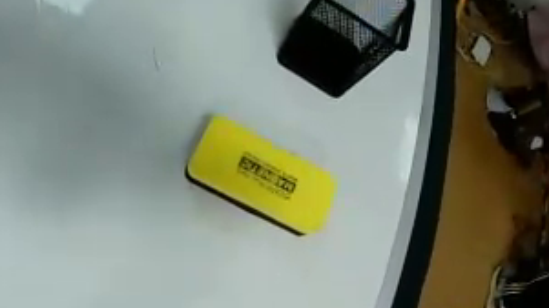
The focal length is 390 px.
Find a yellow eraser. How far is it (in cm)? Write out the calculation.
Location: (236, 163)
Edges: (199, 144), (328, 211)
Size in pixels = √((328 − 199)² + (211 − 144)²) = 145 px
Real size ≈ 10.8 cm
Depth = focal length × real size ÷ size in pixels = 390 × 10.8 ÷ 145 = 29.0 cm
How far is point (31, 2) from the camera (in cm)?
29.9
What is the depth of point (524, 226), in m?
1.427
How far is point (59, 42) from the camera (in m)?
0.295
